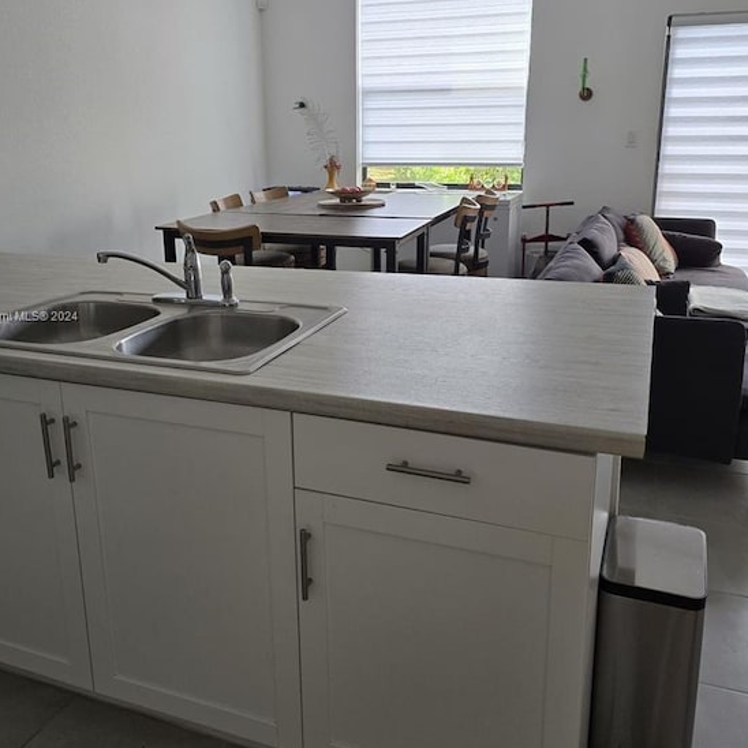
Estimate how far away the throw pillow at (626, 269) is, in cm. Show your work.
Edge pixels: (604, 281), (644, 282)
Physical span ≈ 16.4 cm
Apparent span = √((644 − 604)² + (282 − 281)²) = 40 px
Focal length ≈ 770 px
Distance from the camera = focal length × physical span ÷ apparent span = 770 × 16.4 ÷ 40 = 315.7 cm
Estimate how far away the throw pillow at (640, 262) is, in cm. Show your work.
Edge pixels: (625, 245), (653, 281)
Physical span ≈ 25.8 cm
Apparent span = √((653 − 625)² + (281 − 245)²) = 46 px
Distance from the camera = focal length × physical span ÷ apparent span = 770 × 25.8 ÷ 46 = 431.9 cm
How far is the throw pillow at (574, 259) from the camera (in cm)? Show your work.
Edge pixels: (539, 273), (602, 276)
Physical span ≈ 27.1 cm
Apparent span = √((602 − 539)² + (276 − 273)²) = 63 px
Distance from the camera = focal length × physical span ÷ apparent span = 770 × 27.1 ÷ 63 = 331.2 cm
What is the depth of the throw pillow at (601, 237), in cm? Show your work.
Edge pixels: (583, 221), (617, 257)
Physical span ≈ 25.7 cm
Apparent span = √((617 − 583)² + (257 − 221)²) = 50 px
Distance from the camera = focal length × physical span ÷ apparent span = 770 × 25.7 ÷ 50 = 395.8 cm
